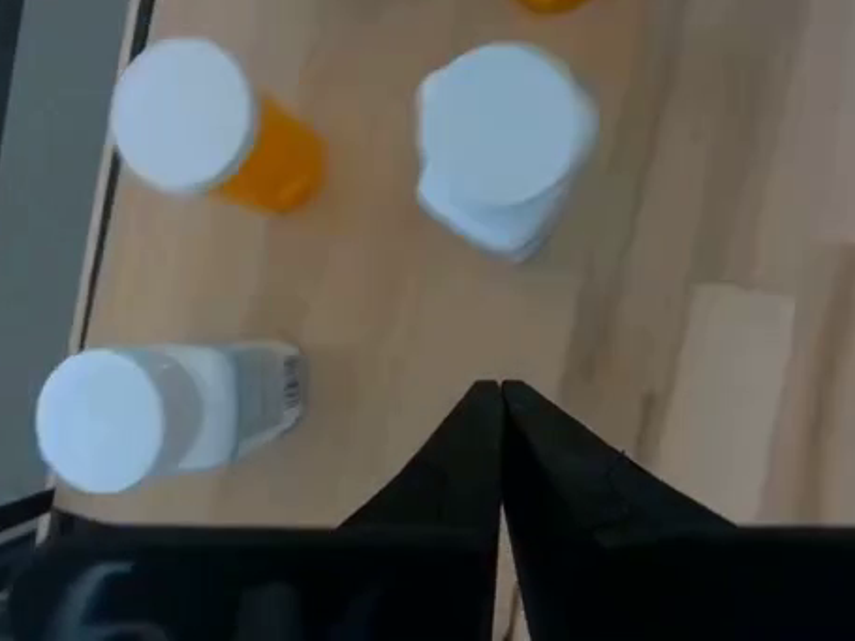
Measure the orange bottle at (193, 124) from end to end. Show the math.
Real size: about 7.0 cm
Opposite edges: (129, 66), (287, 210)
Size in the image = sqrt((287 - 129)^2 + (210 - 66)^2) = 214 px
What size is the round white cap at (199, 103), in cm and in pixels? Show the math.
Real size: about 4.4 cm
Opposite edges: (121, 156), (243, 75)
Size in the image = sqrt((243 - 121)^2 + (156 - 75)^2) = 146 px
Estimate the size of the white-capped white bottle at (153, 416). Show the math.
Real size: about 8.6 cm
Opposite edges: (36, 424), (302, 408)
Size in the image = sqrt((302 - 36)^2 + (424 - 408)^2) = 266 px
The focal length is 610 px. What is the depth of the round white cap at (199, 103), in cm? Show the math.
Distance from the camera = focal length * real size / size in the image = 610 * 4.4 / 146 = 18.4 cm
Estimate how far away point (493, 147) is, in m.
0.14
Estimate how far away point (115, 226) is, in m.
0.25
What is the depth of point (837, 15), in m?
0.25
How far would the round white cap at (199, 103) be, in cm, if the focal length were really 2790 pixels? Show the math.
Distance from the camera = focal length * real size / size in the image = 2790 * 4.4 / 146 = 84.1 cm
